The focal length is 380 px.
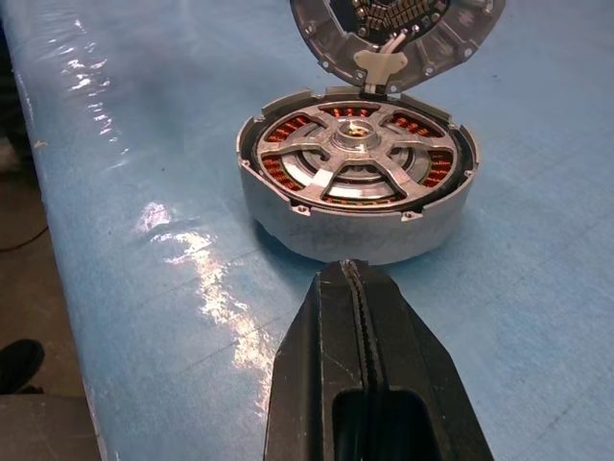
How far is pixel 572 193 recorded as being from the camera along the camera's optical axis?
184mm

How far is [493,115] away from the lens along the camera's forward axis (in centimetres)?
23.5

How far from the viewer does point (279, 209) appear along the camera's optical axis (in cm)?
13.7

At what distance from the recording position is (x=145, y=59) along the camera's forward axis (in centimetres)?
30.6

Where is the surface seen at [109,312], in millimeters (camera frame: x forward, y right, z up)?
(144, -73, -31)

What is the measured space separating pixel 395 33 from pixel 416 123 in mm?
43

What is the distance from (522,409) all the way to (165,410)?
0.367ft

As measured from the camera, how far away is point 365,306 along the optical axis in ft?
0.248

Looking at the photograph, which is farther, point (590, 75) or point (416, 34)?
point (590, 75)

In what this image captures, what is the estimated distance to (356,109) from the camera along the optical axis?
0.186m

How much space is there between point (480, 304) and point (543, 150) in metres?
0.119

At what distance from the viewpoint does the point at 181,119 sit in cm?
23.8

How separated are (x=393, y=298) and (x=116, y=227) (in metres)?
0.143

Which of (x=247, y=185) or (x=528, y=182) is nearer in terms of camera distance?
(x=247, y=185)

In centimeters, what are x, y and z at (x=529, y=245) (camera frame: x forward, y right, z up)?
(16.2, 9.8, -0.6)

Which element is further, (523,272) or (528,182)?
(528,182)

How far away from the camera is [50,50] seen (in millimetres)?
325

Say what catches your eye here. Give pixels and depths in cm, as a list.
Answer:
- housing (357, 183): 14.7 cm
- rotor (357, 154): 15.0 cm
